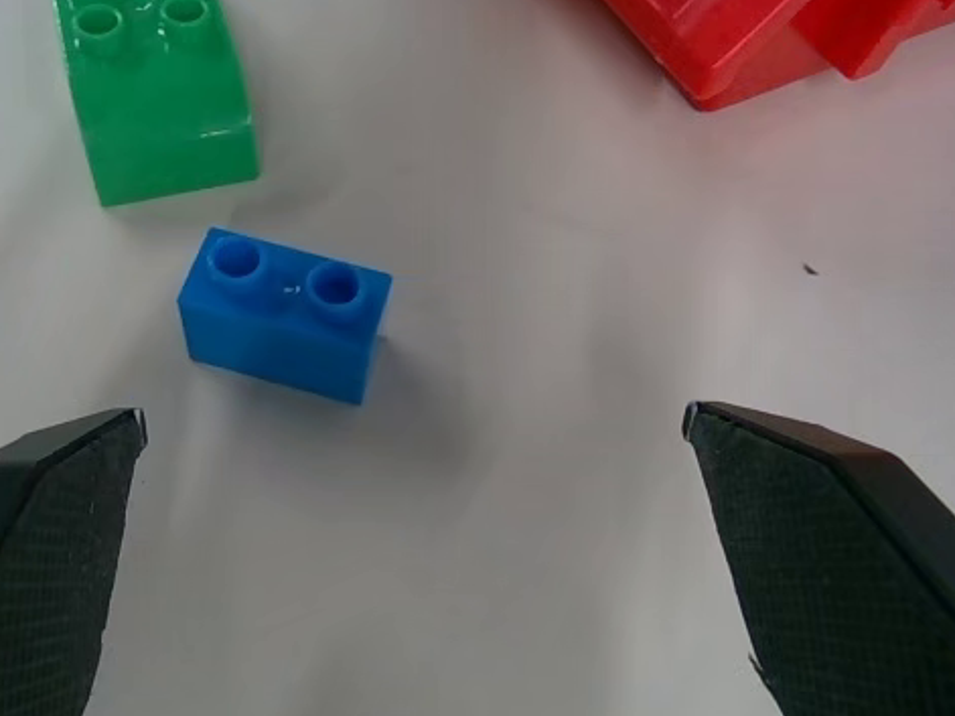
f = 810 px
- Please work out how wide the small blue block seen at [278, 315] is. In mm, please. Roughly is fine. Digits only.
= 33
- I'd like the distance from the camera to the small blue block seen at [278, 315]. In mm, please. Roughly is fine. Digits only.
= 133
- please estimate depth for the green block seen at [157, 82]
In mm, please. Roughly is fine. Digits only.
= 157
